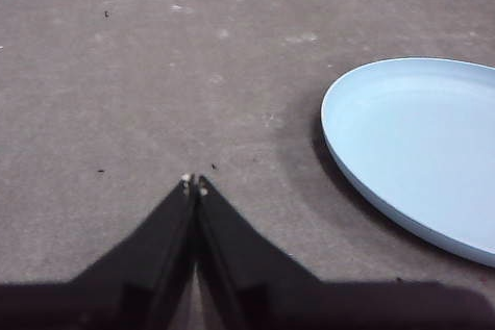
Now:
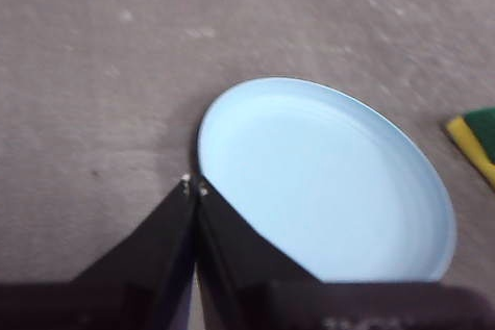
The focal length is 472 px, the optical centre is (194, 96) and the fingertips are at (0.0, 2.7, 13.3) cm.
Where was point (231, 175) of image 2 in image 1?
[362, 156]
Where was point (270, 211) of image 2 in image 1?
[407, 186]
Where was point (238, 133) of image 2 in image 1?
[363, 118]
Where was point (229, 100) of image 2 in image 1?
[346, 85]
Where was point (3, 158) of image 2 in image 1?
[122, 159]
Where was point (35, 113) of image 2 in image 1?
[148, 120]
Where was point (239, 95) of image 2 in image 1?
[355, 80]
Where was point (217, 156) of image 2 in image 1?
[345, 141]
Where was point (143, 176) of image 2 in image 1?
[265, 166]
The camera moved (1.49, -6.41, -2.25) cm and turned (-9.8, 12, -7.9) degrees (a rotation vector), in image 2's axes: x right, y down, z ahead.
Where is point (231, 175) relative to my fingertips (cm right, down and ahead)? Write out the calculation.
Match in image 1: (362, 156)
Lens distortion: small
Without the rotation = (362, 156) rotated by (9.8, -12, 7.9) degrees = (252, 89)
Shift in y = 89 − 175 = -86 px
Pixels from centre = 89 − 96 = -7 px
Depth = (focal length × move down − pixels from centre × move ahead) / shift = (472 × (-6.41) − (-7) × (-2.25)) / (-86) = (-3025.52 − 15.75) / (-86) = -3041.27 / (-86) = 35.4 cm
Right of the camera = (x − centre x) × depth / focal length = (231 − 194) × 35.4 / 472 = 2.8 cm
Down from the camera = (y − centre y) × depth / focal length = (175 − 96) × 35.4 / 472 = 5.9 cm
Offset = (right, down, depth) − fingertips = (2.8, 5.9, 35.4) − (0.0, 2.7, 13.3) = (2.8, 3.2, 22.1) cm
Is that point where the fingertips would close? no
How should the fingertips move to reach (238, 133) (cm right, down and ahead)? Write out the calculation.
Match in image 1: (363, 118)
Lens distortion: small
Without the rotation = (363, 118) rotated by (9.8, -12, 7.9) degrees = (259, 53)
Shift in y = 53 − 133 = -80 px
Pixels from centre = 53 − 96 = -43 px
Depth = (focal length × move down − pixels from centre × move ahead) / shift = (472 × (-6.41) − (-43) × (-2.25)) / (-80) = (-3025.52 − 96.75) / (-80) = -3122.27 / (-80) = 39.0 cm
Right of the camera = (x − centre x) × depth / focal length = (238 − 194) × 39.0 / 472 = 3.6 cm
Down from the camera = (y − centre y) × depth / focal length = (133 − 96) × 39.0 / 472 = 3.1 cm
Offset = (right, down, depth) − fingertips = (3.6, 3.1, 39.0) − (0.0, 2.7, 13.3) = (3.6, 0.4, 25.7) cm
Is that point where the fingertips would close? no
